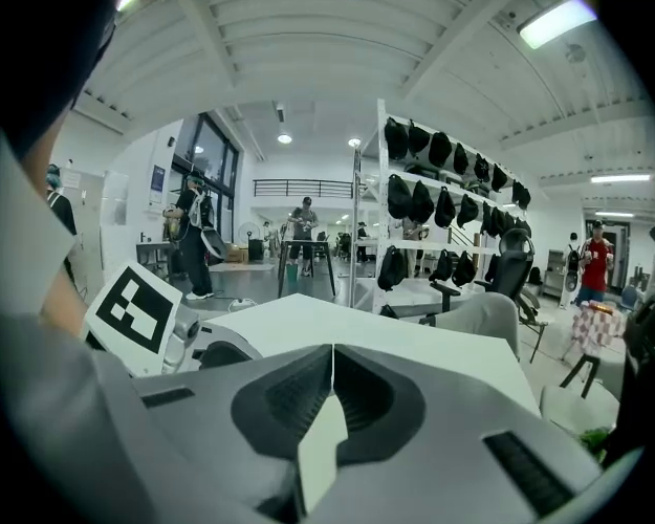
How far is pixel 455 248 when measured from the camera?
95.1 centimetres

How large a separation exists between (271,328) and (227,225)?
6.054 metres

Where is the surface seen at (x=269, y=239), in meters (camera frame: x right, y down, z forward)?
(-2.314, -0.904, 6.143)

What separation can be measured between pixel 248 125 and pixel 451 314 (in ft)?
22.358

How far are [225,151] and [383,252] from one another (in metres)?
6.458

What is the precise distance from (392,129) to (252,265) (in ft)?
15.966

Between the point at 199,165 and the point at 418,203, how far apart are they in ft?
17.397

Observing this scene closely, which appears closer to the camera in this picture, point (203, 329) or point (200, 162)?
point (203, 329)

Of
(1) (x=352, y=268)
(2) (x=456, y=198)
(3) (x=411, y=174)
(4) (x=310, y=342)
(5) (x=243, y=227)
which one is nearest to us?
(4) (x=310, y=342)

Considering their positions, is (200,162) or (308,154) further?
(308,154)

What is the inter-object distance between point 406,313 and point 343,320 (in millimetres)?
741

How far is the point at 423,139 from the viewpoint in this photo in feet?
2.506

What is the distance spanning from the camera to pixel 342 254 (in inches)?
245.11

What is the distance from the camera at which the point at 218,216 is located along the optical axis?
457.1cm

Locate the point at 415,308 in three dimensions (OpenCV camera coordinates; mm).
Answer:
(626, 333, 1014)

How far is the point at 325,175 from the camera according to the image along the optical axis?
227.85 inches

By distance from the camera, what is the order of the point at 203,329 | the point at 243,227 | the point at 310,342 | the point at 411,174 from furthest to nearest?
the point at 243,227
the point at 411,174
the point at 310,342
the point at 203,329

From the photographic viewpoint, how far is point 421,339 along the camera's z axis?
0.370 m

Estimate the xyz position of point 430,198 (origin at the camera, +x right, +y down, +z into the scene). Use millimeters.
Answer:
(597, -374, 790)

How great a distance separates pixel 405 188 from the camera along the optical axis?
790 mm

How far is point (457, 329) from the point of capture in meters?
0.675

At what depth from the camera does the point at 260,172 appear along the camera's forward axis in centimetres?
569.1

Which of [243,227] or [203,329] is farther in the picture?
[243,227]
